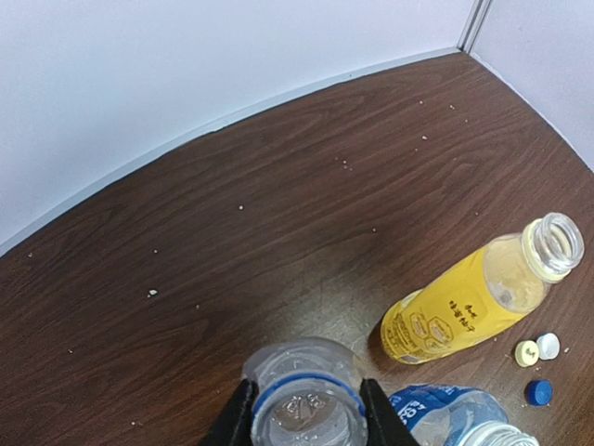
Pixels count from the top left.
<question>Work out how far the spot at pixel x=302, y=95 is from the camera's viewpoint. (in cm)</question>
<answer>45.1</answer>
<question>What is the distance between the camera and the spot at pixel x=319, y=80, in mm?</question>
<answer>473</answer>
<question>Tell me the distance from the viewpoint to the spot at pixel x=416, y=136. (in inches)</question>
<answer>16.7</answer>
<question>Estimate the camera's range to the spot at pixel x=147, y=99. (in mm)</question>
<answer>333</answer>
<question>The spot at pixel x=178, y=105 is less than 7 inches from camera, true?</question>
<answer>nope</answer>
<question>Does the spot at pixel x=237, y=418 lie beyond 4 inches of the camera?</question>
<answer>nope</answer>
